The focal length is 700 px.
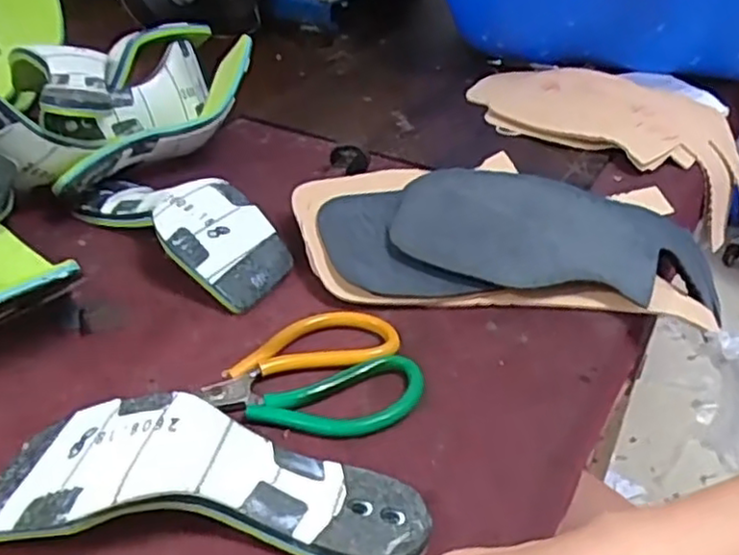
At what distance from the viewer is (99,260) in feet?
1.786

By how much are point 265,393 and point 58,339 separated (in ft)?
0.509

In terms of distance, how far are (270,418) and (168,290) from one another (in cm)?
14.8

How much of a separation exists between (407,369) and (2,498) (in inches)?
8.97

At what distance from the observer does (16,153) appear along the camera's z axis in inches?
21.86

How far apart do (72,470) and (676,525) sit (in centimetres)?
27.6

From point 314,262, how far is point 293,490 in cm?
19.9

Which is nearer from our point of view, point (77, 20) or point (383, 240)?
point (383, 240)

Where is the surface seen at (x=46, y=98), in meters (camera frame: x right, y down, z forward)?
(-0.247, -0.137, 0.541)

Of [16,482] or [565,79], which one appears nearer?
[16,482]

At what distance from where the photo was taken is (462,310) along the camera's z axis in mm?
507

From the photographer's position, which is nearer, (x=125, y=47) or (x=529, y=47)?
(x=125, y=47)

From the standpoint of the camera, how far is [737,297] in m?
1.567

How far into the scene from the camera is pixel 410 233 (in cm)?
52.6

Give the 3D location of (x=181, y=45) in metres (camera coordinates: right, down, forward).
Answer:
(-0.182, -0.225, 0.679)

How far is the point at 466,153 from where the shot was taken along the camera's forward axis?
688 millimetres

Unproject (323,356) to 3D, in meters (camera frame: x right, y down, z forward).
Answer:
(-0.029, 0.050, 0.454)

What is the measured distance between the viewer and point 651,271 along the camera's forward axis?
0.517 m

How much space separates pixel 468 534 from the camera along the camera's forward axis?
0.369m

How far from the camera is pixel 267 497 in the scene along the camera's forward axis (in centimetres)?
35.6

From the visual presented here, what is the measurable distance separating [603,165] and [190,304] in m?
0.411

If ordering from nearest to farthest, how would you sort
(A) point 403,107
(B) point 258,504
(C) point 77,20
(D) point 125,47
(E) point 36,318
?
1. (B) point 258,504
2. (E) point 36,318
3. (D) point 125,47
4. (A) point 403,107
5. (C) point 77,20

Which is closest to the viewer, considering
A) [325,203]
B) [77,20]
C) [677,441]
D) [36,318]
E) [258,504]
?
[258,504]
